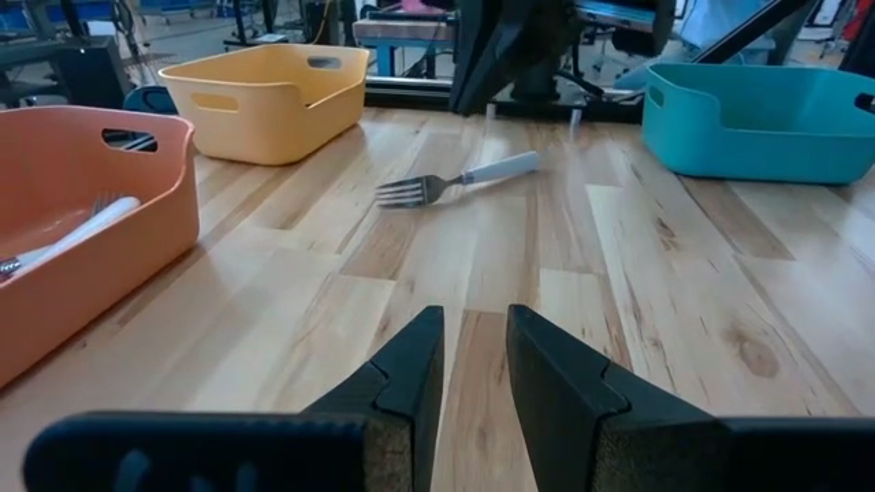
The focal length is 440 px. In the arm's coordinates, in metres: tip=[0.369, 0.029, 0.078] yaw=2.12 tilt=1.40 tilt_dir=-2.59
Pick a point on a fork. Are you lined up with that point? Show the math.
Fork: pixel (408, 193)
Going straight down, the gripper lands: below the image
Offset right in the image ~ -0.037 m
Offset up in the image ~ 0.248 m
Image right, in the arm's axes = (cos(yaw), sin(yaw)) = (cos(2.12), sin(2.12)) = (-0.522, 0.853)
Image up, in the arm's axes = (-sin(yaw), cos(yaw)) = (-0.853, -0.522)
Move = offset right * image right + offset up * image up = -0.037 * (-0.522, 0.853) + 0.248 * (-0.853, -0.522) = (-0.192, -0.161) m
Goal = tip + move = (0.369, 0.029) + (-0.192, -0.161) = (0.177, -0.132) m
Length of the move = sqrt((-0.192)**2 + (-0.161)**2) = 0.251 m
Lined up (within 0.02 m)? 0.251 >= 0.02, so no
